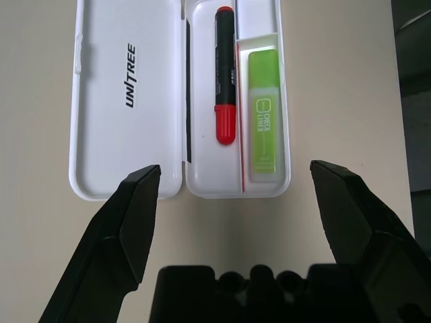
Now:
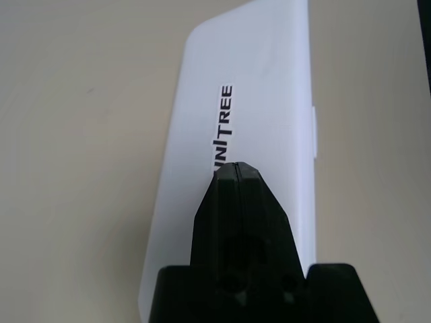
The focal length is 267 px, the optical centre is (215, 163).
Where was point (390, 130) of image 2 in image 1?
[358, 25]
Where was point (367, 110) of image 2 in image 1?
[336, 13]
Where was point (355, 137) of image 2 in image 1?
[327, 40]
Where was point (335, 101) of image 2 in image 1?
[307, 13]
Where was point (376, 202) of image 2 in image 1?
[346, 89]
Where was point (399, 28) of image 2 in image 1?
out of view
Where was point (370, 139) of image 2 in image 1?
[339, 39]
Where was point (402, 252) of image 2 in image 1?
[367, 122]
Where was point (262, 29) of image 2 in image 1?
out of view
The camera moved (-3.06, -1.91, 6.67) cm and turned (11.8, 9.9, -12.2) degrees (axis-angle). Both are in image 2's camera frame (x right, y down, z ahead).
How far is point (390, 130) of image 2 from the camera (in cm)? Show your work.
Same point in image 1: (358, 25)
Lens distortion: small
Corrected for the turn = (358, 25) rotated by (-11.8, -9.9, 12.2) degrees = (313, 119)
Parallax in x = 313 − 390 = -77 px
Pixels from centre = 313 − 215 = 98 px
Depth = (focal length × move right − pixels from centre × move ahead) / parallax = (267 × (-3.06) − 98 × 6.67) / (-77) = (-817.02 − 653.66) / (-77) = -1470.68 / (-77) = 19.1 cm
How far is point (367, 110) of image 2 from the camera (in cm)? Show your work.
Same point in image 1: (336, 13)
Lens distortion: small
Corrected for the turn = (336, 13) rotated by (-11.8, -9.9, 12.2) degrees = (297, 105)
Parallax in x = 297 − 367 = -70 px
Pixels from centre = 297 − 215 = 82 px
Depth = (focal length × move right − pixels from centre × move ahead) / parallax = (267 × (-3.06) − 82 × 6.67) / (-70) = (-817.02 − 546.94) / (-70) = -1363.96 / (-70) = 19.5 cm
